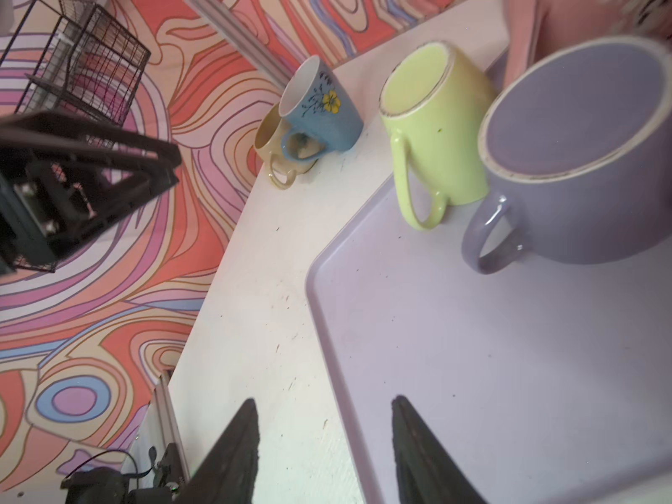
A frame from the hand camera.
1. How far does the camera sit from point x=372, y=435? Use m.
0.241 meters or so.
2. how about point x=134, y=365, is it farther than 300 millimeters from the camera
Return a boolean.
true
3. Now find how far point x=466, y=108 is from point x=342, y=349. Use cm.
I get 22.6 centimeters.
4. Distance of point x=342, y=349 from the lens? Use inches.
Maybe 11.6 inches.
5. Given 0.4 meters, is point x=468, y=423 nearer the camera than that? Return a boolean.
true
